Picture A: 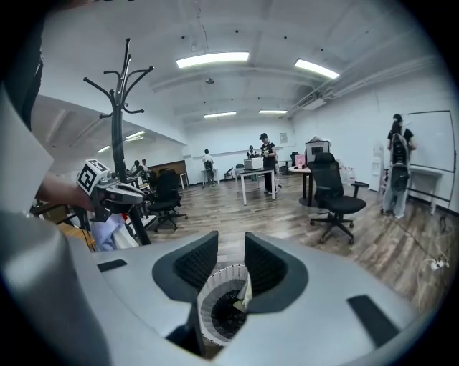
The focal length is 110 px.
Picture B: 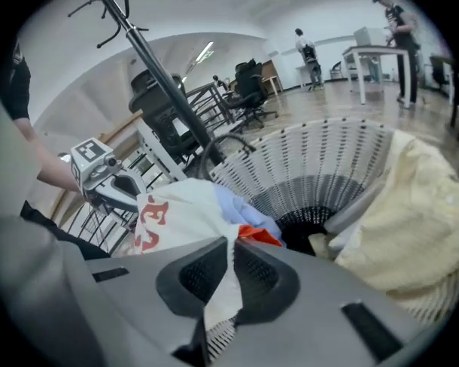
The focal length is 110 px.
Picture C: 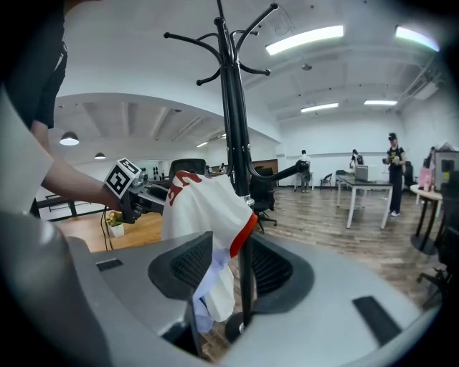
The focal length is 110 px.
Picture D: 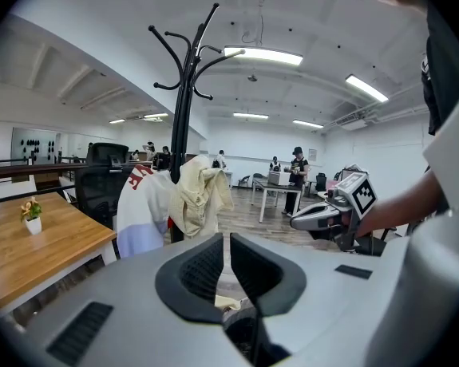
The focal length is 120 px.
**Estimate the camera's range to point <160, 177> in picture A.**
It's about 2.10 m away.

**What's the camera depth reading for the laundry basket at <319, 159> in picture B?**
It's 0.23 m away.

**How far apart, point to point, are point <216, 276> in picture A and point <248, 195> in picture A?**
It's about 2.60 m.

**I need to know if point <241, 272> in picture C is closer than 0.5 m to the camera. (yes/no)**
Yes

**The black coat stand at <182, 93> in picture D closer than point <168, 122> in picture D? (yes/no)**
Yes

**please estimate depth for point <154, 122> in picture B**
Looks like 0.84 m.

